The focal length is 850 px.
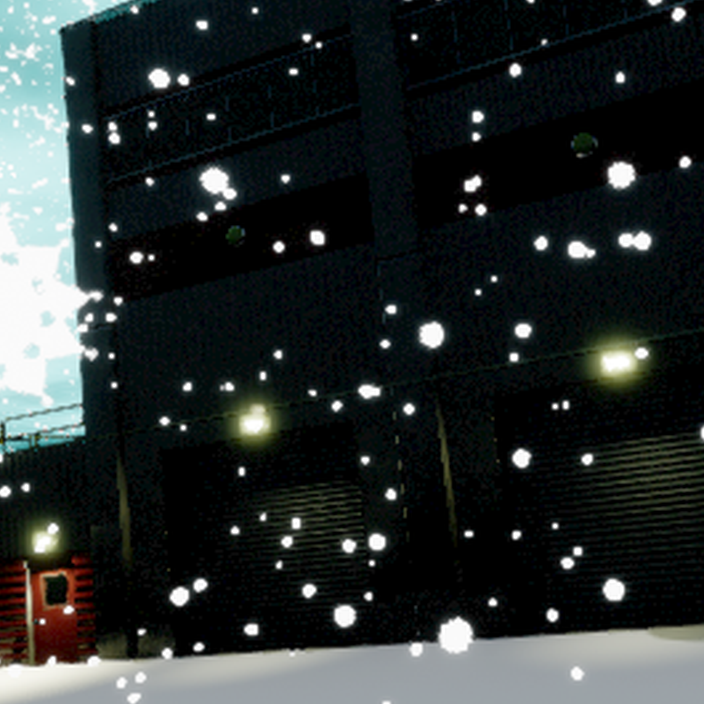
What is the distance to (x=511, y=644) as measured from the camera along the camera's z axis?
14.5 m

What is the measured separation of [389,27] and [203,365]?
8228mm

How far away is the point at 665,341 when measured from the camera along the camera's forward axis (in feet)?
46.5

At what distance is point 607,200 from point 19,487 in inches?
611

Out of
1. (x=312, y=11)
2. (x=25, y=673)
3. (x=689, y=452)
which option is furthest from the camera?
(x=25, y=673)

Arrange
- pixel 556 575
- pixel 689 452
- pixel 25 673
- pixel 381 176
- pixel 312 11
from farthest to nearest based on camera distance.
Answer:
pixel 25 673, pixel 312 11, pixel 381 176, pixel 556 575, pixel 689 452

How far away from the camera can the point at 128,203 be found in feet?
69.7

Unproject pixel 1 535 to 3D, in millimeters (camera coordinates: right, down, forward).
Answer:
(-8004, 4336, 22536)

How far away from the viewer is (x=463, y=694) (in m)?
11.8

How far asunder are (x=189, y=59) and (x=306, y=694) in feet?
46.6

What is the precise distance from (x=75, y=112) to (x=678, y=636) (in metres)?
18.0

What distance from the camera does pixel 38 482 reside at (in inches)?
868

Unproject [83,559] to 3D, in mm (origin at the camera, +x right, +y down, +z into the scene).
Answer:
(-5792, 4675, 21070)

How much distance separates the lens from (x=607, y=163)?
14987 millimetres

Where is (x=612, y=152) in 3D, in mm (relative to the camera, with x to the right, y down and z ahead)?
(4816, -3687, 14949)

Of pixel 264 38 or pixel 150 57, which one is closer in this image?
pixel 264 38

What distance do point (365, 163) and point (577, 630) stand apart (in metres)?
10.1

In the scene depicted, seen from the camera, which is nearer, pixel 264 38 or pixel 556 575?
pixel 556 575

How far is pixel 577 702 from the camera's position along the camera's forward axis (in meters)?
10.4

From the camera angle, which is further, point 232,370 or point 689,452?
point 232,370

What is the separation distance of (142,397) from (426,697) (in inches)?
429

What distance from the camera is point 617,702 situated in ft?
32.9

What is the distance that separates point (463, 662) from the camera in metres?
13.8
